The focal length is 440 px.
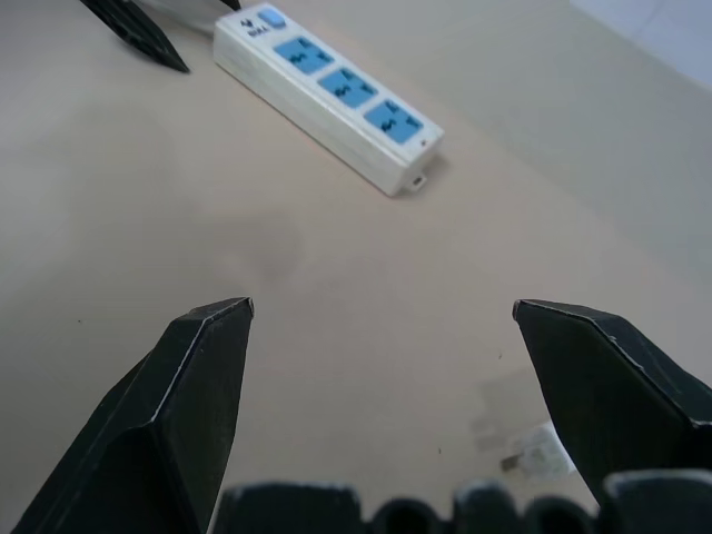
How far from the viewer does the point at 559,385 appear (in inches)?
3.34

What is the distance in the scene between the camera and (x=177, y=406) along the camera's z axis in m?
0.06

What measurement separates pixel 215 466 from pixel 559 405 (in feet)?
0.21

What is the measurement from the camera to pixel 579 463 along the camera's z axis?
0.08 m

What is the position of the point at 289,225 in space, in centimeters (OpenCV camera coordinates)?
(-3.9, -2.6, 28.0)

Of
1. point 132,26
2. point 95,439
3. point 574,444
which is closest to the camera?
point 95,439

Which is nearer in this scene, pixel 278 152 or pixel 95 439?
pixel 95 439

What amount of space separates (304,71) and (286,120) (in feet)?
0.12

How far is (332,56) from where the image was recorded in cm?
32.9

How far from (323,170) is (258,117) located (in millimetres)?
63

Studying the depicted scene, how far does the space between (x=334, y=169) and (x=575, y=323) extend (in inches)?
10.12

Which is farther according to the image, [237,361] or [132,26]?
[132,26]

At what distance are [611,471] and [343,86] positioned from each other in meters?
0.30

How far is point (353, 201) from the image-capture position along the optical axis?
1.006 feet

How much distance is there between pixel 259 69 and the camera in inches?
12.36

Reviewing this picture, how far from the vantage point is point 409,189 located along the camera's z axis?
0.33m

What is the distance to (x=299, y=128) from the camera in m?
0.33

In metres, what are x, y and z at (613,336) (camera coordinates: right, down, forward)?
(0.043, 0.011, 0.070)

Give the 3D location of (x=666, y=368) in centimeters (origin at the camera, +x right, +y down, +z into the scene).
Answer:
(4.7, 1.5, 6.4)

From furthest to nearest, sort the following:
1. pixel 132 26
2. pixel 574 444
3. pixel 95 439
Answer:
pixel 132 26 > pixel 574 444 > pixel 95 439

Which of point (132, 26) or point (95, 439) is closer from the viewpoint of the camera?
point (95, 439)

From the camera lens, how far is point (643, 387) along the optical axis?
0.06 m
